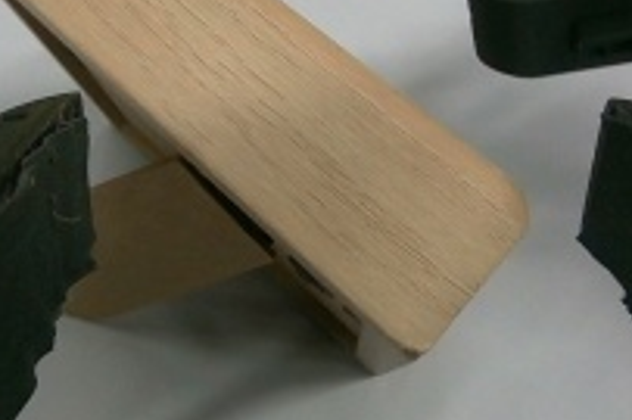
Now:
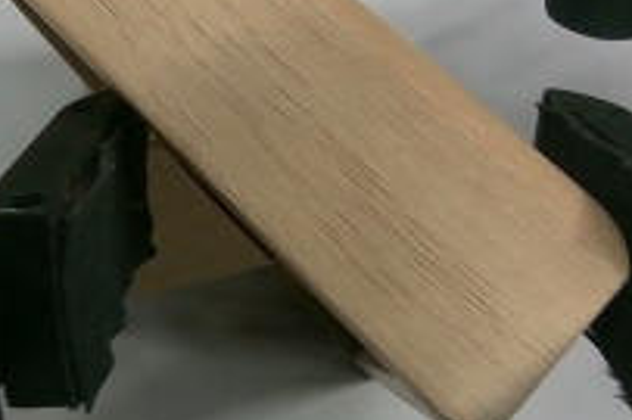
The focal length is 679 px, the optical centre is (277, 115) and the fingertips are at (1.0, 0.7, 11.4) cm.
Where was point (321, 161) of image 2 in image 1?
[294, 153]
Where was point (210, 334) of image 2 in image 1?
[224, 336]
